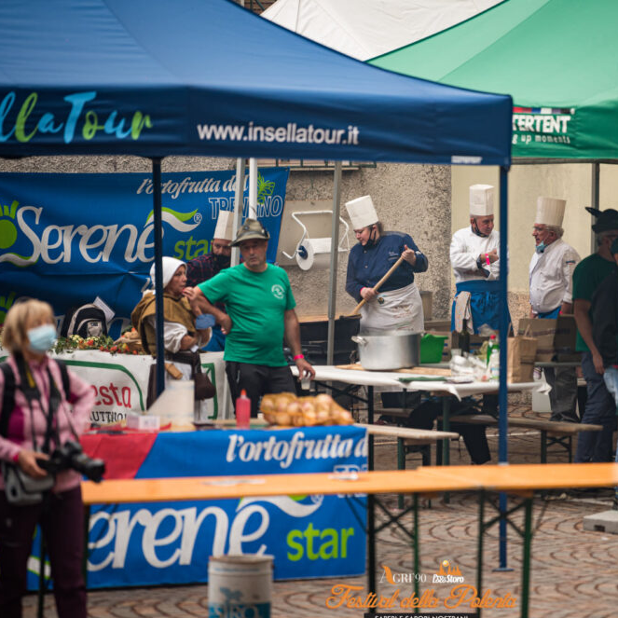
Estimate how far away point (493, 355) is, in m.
19.805
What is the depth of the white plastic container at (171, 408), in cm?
1498.4
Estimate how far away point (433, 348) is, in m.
21.859
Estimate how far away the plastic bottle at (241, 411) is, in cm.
1513.3
